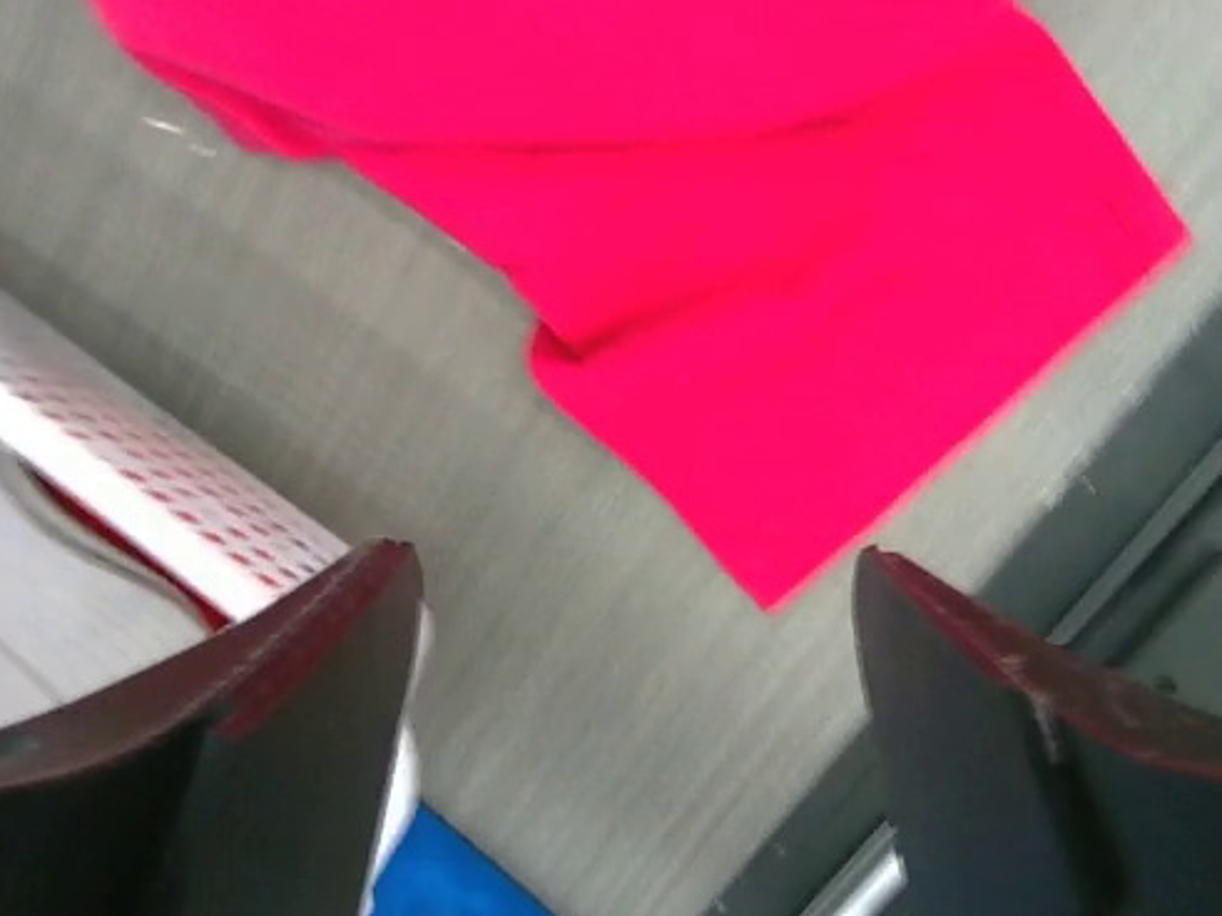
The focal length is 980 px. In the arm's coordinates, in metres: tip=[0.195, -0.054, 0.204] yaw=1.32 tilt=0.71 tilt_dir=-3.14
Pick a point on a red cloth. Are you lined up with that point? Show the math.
Red cloth: at (722, 88)
Where the gripper would land if it went straight down: (759, 388)
Gap right in the picture ≈ -0.013 m
Gap up in the picture ≈ 0.097 m
Picture right, in the arm's axes = (cos(yaw), sin(yaw)) = (cos(1.32), sin(1.32)) = (0.248, 0.969)
Picture up, in the arm's axes = (-sin(yaw), cos(yaw)) = (-0.969, 0.248)
Move = gap right × picture right + gap up × picture up = -0.013 × (0.248, 0.969) + 0.097 × (-0.969, 0.248) = (-0.097, 0.011) m
New position = tip + move = (0.195, -0.054) + (-0.097, 0.011) = (0.098, -0.043) m
Length of the move = √((-0.097)² + 0.011²) = 0.098 m
Lined up (within 0.02 m)? 0.098 ≥ 0.02, so no
